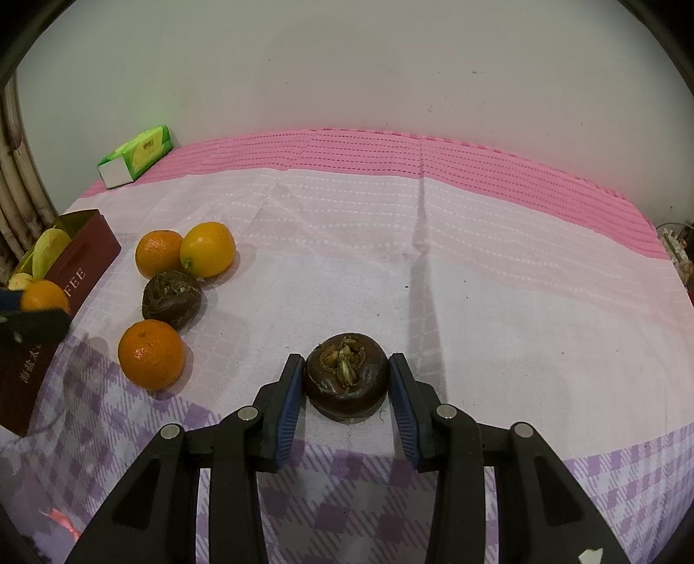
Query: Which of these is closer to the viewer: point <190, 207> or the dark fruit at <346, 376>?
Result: The dark fruit at <346, 376>
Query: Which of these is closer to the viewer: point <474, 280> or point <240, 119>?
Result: Point <474, 280>
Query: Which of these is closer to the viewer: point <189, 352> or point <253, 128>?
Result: Point <189, 352>
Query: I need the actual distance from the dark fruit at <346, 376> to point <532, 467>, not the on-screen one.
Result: 0.075 m
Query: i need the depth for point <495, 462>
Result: 0.062 m
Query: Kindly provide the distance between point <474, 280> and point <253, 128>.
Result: 0.410 m
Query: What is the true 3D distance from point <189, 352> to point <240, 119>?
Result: 0.402 m
